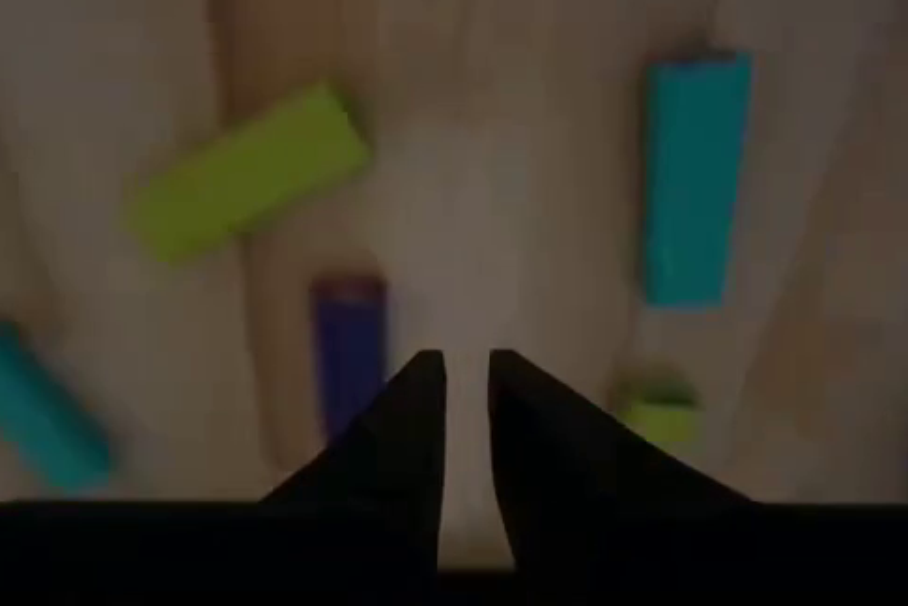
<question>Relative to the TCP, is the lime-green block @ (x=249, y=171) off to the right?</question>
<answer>no</answer>
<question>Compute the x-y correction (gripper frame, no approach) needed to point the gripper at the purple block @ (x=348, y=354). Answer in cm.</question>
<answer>3.2 cm to the left; 4.3 cm down</answer>
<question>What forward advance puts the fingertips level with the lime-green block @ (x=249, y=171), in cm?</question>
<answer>8.1 cm</answer>
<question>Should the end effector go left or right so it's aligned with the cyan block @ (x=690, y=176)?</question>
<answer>right</answer>
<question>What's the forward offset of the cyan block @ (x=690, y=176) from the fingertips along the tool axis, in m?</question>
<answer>0.077 m</answer>
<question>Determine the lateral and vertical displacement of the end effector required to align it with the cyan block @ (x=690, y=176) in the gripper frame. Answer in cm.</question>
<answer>7.0 cm to the right; 2.2 cm up</answer>
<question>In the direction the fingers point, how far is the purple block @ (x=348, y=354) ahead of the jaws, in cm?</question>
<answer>9.3 cm</answer>
